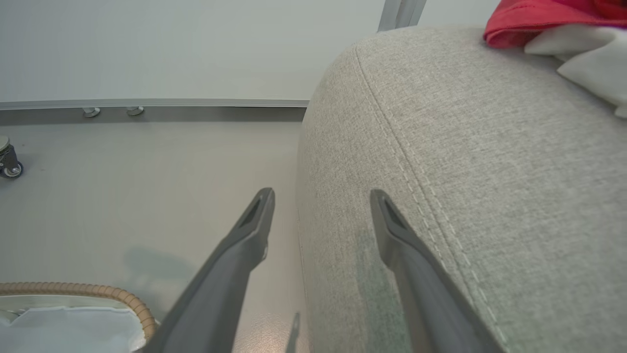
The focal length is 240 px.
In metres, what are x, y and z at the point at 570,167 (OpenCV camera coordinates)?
(0.113, -0.004, 0.100)

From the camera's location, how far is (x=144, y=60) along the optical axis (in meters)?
0.457

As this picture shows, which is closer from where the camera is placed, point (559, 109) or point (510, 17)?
point (559, 109)

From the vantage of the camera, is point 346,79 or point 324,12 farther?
point 324,12

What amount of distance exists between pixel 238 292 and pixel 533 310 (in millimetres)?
98

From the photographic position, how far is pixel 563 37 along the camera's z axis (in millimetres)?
134

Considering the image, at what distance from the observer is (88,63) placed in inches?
17.52

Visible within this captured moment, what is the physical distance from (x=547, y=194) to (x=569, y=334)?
0.052 metres

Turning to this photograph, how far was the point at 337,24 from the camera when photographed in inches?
17.69

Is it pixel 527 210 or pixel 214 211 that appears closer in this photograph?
pixel 527 210

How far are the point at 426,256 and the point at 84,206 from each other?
1.944 ft

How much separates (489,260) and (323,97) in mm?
176

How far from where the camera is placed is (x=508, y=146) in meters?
0.112

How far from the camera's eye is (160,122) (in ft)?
1.947

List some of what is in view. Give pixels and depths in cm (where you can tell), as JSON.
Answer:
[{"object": "caster wheel", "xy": [7, 162]}, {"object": "seat", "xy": [465, 147], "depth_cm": 11.8}, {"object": "wall rail", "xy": [148, 103], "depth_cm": 53.0}]

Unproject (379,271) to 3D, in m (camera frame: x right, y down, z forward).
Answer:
(0.032, 0.046, 0.116)

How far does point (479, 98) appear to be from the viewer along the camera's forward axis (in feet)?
0.440

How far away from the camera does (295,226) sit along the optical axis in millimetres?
448
